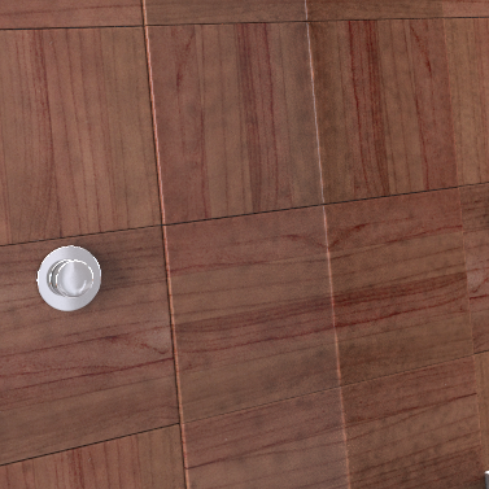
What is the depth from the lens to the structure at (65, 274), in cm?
172.8
